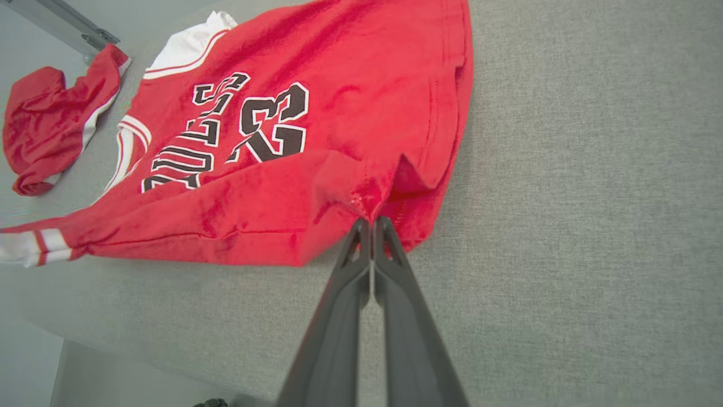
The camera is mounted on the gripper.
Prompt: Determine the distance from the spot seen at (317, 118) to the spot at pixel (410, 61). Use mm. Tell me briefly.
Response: I get 91 mm.

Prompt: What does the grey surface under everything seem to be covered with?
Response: Woven fabric

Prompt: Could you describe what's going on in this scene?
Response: A gripper is reaching down to a red Bulls top with the number 23, which lies rumpled on a grey surface. Its jaws are at the edge of the fabric, and one sleeve stretches out to the left. Another piece of red fabric lies crumpled near the upper left.

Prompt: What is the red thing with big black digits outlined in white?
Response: A Bulls shirt

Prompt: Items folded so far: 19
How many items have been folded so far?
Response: 19 items

